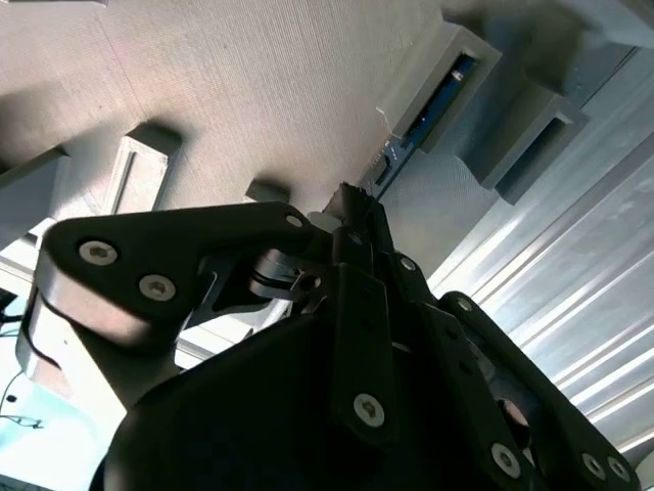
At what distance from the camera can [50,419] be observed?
1424 mm

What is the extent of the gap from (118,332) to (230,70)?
0.102 metres

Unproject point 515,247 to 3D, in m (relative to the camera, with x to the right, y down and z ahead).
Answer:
(0.084, 0.002, 0.179)

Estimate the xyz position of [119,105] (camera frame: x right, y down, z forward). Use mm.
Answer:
(-76, -50, 147)

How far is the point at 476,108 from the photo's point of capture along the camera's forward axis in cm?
14.3

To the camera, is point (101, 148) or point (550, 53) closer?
point (550, 53)

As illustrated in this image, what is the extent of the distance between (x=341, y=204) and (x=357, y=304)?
62 mm

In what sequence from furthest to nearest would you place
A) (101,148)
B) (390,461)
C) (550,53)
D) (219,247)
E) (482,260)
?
(482,260) > (101,148) > (550,53) > (219,247) > (390,461)

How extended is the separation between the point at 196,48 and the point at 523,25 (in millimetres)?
108

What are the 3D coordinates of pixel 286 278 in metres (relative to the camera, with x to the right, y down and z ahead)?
(-0.011, 0.010, 0.116)

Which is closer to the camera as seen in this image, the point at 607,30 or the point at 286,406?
the point at 286,406

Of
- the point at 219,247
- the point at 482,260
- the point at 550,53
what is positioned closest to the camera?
the point at 219,247

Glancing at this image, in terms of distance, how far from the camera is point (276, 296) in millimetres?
115

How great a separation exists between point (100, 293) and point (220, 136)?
0.314ft

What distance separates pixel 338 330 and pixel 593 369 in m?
0.206

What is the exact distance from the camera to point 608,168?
15.8 cm

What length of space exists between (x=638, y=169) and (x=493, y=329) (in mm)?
101

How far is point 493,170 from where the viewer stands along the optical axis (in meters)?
0.131

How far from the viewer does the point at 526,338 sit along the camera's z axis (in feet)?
0.683

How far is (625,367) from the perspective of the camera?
217mm

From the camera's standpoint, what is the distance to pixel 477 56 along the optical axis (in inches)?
4.43

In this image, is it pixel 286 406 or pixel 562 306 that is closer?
pixel 286 406

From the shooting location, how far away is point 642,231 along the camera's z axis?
0.173 meters
